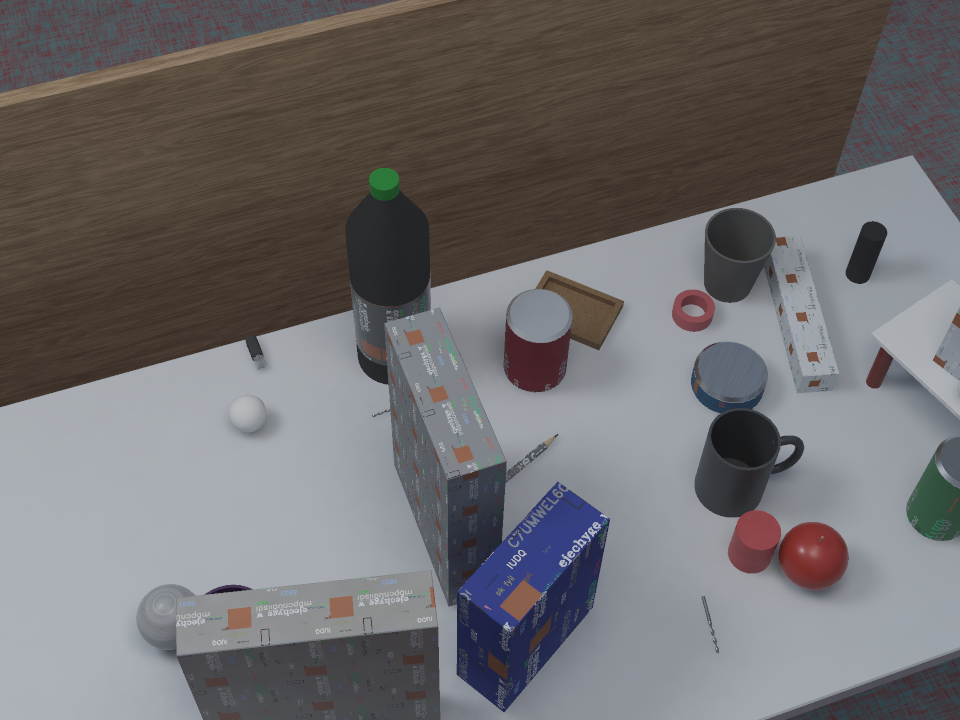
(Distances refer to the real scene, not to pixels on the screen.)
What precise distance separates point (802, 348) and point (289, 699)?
28.93 inches

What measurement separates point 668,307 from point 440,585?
18.09 inches

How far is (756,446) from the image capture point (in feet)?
5.084

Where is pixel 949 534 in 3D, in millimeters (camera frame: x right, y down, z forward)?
(508, 189, 1525)

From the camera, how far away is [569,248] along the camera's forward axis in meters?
2.019

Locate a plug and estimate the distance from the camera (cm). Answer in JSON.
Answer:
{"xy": [255, 351], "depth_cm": 165.1}

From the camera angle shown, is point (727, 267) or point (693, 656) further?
point (727, 267)

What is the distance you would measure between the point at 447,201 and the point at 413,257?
1.279 ft

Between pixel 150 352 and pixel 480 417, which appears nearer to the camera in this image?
pixel 480 417

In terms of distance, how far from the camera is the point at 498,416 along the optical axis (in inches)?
63.90

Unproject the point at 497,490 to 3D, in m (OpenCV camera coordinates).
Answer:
(0.016, 0.122, 1.313)

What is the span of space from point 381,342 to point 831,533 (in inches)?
20.77

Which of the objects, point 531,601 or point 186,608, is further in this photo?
point 531,601

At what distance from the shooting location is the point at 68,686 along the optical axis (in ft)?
4.705

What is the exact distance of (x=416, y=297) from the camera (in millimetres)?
1523

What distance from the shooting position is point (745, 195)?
2066 millimetres

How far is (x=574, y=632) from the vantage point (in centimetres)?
147.5

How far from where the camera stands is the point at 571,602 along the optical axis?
1.391 metres
